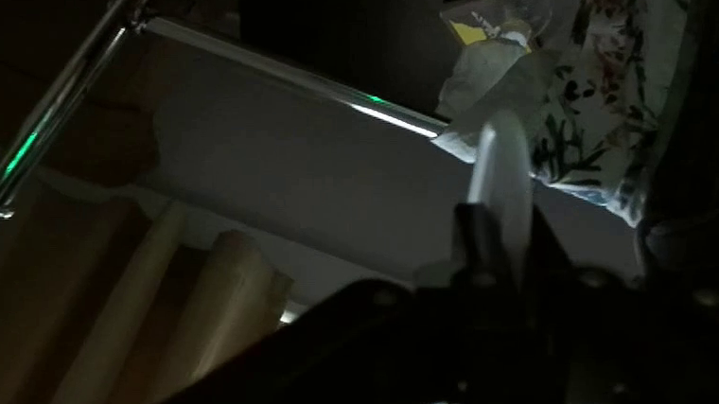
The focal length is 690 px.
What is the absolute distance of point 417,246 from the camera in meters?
1.590

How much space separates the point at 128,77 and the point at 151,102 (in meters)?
0.087

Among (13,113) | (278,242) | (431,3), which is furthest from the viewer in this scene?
(278,242)

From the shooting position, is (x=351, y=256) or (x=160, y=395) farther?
(x=351, y=256)

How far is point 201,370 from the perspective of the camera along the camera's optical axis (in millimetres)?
1237

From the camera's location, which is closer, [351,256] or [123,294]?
[123,294]

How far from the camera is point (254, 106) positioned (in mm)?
1706

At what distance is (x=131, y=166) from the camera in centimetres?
136.2

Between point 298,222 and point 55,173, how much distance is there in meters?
0.513

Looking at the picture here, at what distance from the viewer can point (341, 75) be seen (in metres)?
1.290

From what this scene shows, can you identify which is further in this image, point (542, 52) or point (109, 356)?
point (109, 356)

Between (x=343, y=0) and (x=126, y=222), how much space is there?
626mm

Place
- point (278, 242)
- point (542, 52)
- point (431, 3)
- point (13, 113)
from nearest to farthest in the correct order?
point (542, 52)
point (431, 3)
point (13, 113)
point (278, 242)

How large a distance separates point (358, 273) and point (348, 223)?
12.5 cm

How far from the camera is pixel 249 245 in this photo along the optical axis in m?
1.360

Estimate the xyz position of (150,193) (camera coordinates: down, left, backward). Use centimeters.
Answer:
(-1.9, 45.7, -153.2)

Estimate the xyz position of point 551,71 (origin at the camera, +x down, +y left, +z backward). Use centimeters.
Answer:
(-12.1, -17.7, -63.6)

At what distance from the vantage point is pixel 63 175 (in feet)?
4.622

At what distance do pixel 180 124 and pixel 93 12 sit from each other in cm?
43.5

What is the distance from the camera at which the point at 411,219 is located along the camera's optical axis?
1.622 m

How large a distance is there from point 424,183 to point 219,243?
54.3cm

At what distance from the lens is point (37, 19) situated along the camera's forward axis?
123.3cm

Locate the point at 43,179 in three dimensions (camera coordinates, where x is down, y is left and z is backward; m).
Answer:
(-0.046, 0.631, -1.399)
